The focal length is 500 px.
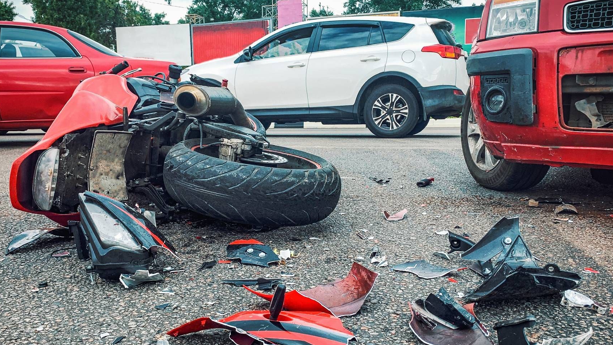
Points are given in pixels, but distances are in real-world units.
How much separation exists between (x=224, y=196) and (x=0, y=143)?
6.33 meters

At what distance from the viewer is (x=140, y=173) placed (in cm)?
289

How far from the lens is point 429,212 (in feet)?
10.2

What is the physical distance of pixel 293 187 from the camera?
2.39 metres

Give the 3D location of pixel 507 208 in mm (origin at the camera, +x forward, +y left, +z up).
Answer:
(3159, -1270, -230)

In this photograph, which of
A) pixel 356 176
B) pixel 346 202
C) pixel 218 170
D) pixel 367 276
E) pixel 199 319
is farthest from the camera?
pixel 356 176

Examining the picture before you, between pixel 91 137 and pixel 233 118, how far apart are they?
102 cm

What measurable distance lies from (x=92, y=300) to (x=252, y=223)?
33.0 inches

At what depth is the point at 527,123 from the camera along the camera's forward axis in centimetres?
282

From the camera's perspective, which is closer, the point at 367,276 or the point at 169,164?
the point at 367,276

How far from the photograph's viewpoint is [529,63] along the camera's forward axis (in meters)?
2.74

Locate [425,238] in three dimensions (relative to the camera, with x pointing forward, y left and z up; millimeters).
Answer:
(2563, -613, -338)

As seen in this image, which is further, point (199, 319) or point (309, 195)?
point (309, 195)

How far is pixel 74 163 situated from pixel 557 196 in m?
3.08

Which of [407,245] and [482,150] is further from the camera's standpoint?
[482,150]

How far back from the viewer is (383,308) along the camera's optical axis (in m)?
1.72

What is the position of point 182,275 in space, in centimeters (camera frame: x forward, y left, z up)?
(202, 50, -42)

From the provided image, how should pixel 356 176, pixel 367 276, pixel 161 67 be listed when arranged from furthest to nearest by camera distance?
pixel 161 67
pixel 356 176
pixel 367 276

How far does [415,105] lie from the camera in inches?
287

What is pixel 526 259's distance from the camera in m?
2.01

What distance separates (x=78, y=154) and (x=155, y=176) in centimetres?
53

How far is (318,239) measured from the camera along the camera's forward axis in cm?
255

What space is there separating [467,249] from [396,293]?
622 mm
